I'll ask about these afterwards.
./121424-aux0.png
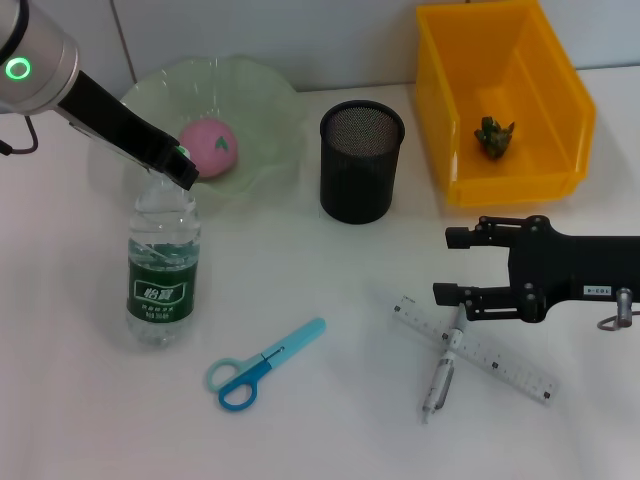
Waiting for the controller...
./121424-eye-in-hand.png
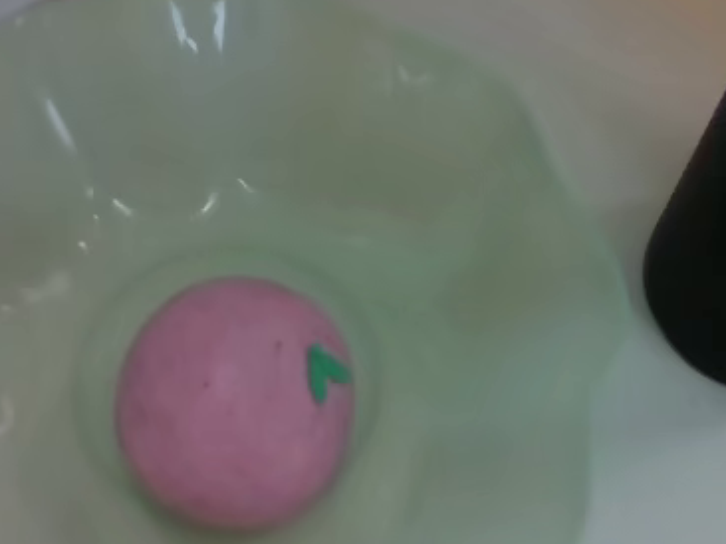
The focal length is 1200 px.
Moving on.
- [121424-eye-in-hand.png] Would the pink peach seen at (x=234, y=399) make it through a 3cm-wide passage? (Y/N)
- N.
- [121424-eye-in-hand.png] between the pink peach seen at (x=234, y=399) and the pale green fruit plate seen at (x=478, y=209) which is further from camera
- The pale green fruit plate.
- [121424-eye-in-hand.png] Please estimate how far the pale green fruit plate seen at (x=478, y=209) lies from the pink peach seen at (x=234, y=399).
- Approx. 10.5cm.
